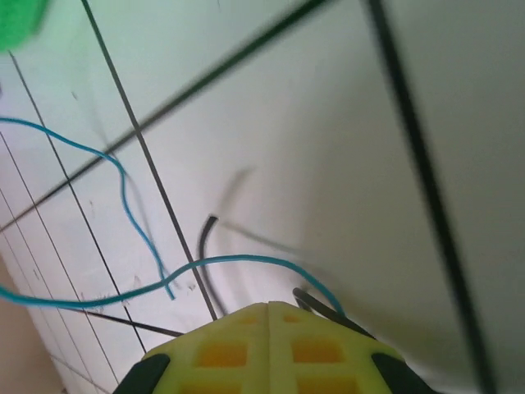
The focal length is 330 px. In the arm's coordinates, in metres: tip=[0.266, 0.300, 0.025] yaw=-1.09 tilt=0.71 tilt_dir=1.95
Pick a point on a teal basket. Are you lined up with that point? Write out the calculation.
Teal basket: pixel (20, 16)
Spot straight below the gripper: (297, 295)
Gap right in the image ≈ -0.140 m
Gap up in the image ≈ 0.090 m
Image right, in the arm's axes = (cos(yaw), sin(yaw)) = (cos(-1.09), sin(-1.09)) = (0.462, -0.887)
Image up, in the arm's axes = (-sin(yaw), cos(yaw)) = (0.887, 0.462)
Move = gap right * image right + gap up * image up = -0.140 * (0.462, -0.887) + 0.090 * (0.887, 0.462) = (0.015, 0.166) m
Target = tip + move = (0.266, 0.300) + (0.015, 0.166) = (0.281, 0.466) m
Distance to move = sqrt(0.015^2 + 0.166^2) = 0.167 m
Lined up (within 0.02 m)? 0.167 >= 0.02, so no
